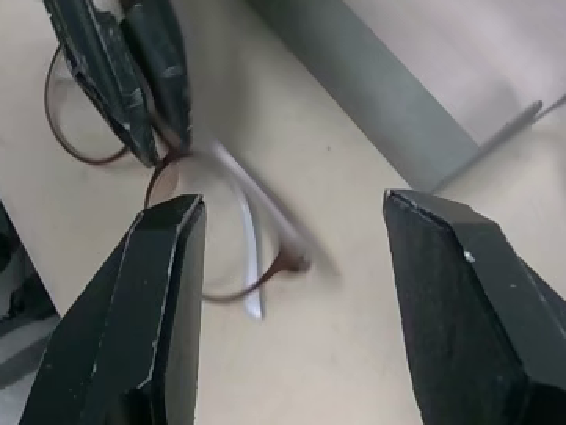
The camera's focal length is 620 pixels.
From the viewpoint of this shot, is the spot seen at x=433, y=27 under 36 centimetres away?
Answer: yes
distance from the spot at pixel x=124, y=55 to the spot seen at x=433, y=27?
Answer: A straight line from the spot at pixel x=124, y=55 to the spot seen at x=433, y=27 would be 14.0 centimetres long.
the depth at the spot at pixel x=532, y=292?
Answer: From the viewpoint of this photo, the spot at pixel x=532, y=292 is 7.3 centimetres away.
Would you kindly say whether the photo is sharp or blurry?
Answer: The photo is rather blurry, with visible motion blur in places.
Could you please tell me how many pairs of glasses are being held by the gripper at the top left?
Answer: There is one pair of glasses there.
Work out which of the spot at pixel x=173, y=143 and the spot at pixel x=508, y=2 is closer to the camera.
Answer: Comparing the spot at pixel x=173, y=143 with the spot at pixel x=508, y=2, the nearer to the camera is the spot at pixel x=173, y=143.
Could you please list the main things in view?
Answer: Glasses, dark gripper jaws, a pale tabletop and a grey flat-sided object.
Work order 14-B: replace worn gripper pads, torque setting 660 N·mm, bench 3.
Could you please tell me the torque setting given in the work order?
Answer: The torque setting is 660 N·mm.
